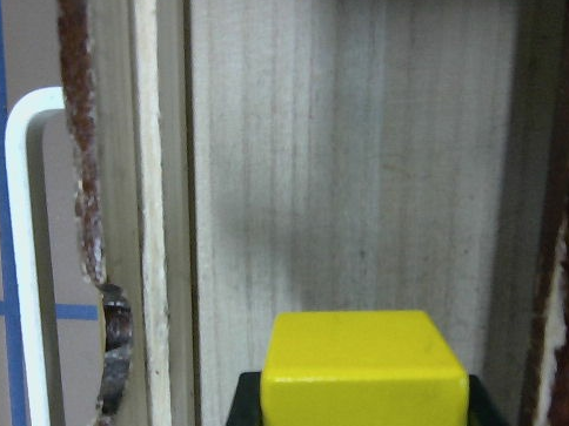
nearer to lens (the block @ (363, 397) / the point at (381, 281)): The block @ (363, 397).
white handle (x, y): (25, 298)
Distance (the point at (129, 168), the point at (269, 58)): 7.6 cm.
